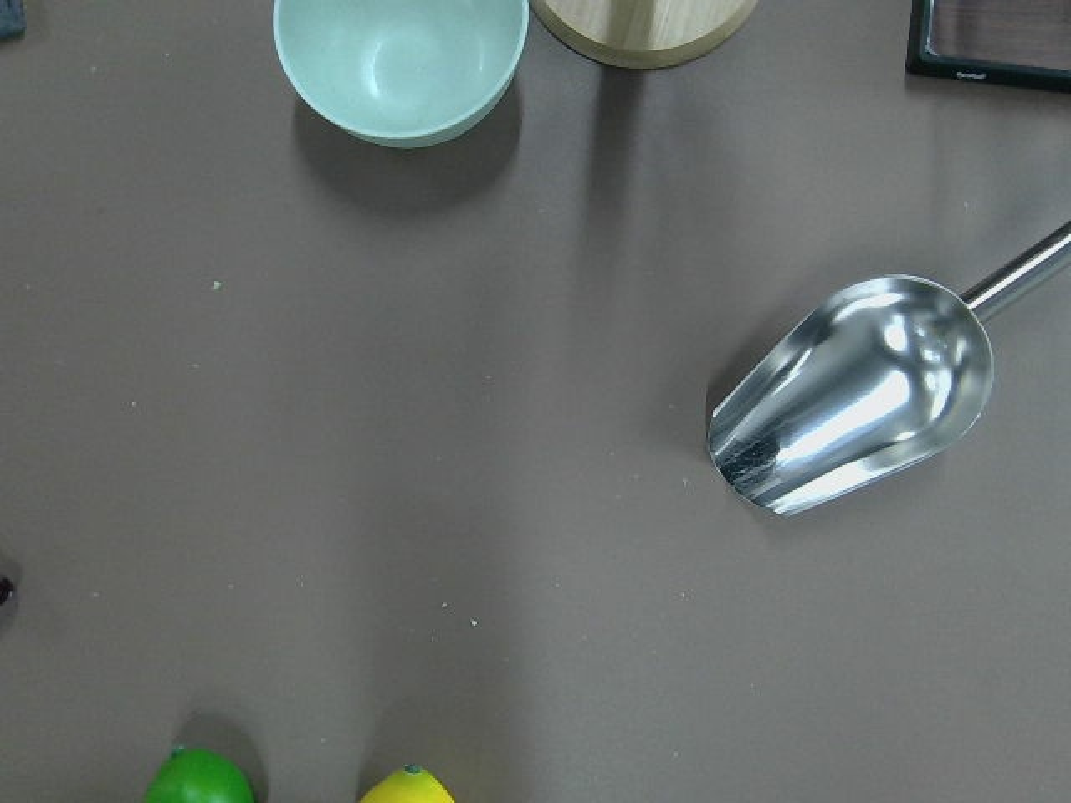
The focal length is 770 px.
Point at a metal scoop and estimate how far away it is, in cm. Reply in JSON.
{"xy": [879, 380], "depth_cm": 41.0}
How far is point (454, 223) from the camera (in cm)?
45.5
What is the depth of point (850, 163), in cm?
44.7
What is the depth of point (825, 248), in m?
0.445
